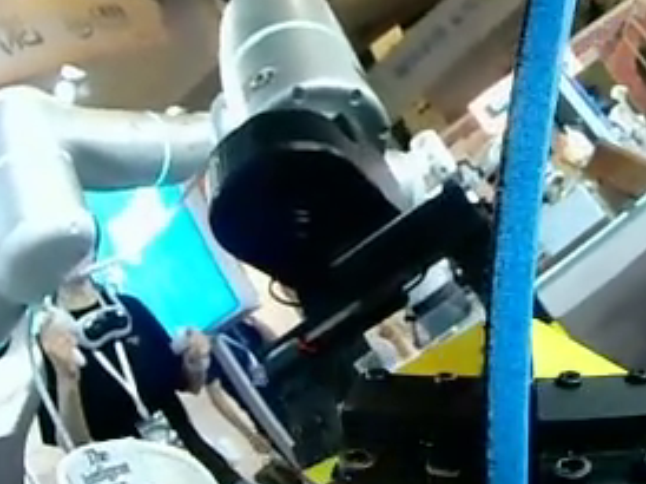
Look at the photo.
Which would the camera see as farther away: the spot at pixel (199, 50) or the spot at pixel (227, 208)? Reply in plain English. Of the spot at pixel (199, 50) and the spot at pixel (227, 208), the one sitting further away is the spot at pixel (199, 50).
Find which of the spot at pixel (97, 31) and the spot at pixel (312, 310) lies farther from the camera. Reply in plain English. Of the spot at pixel (97, 31) and the spot at pixel (312, 310), the camera is farther from the spot at pixel (97, 31).
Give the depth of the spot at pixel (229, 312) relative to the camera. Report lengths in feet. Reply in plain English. Measured from the camera, the spot at pixel (229, 312) is 5.0 ft away.
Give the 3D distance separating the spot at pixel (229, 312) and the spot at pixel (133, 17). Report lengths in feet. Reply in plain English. The real-world distance between the spot at pixel (229, 312) and the spot at pixel (133, 17) is approximately 14.4 ft.
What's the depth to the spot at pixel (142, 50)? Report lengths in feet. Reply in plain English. Along the camera's viewing axis, the spot at pixel (142, 50) is 15.2 ft out.
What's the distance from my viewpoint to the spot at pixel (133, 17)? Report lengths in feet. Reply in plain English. The distance between the lens and the spot at pixel (133, 17) is 15.4 ft.
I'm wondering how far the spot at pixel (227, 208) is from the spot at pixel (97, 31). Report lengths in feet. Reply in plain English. The vector from the spot at pixel (97, 31) to the spot at pixel (227, 208) has a length of 16.7 ft.
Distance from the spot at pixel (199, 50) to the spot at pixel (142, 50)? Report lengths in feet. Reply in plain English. Taking depth into account, the spot at pixel (142, 50) and the spot at pixel (199, 50) are 2.2 ft apart.
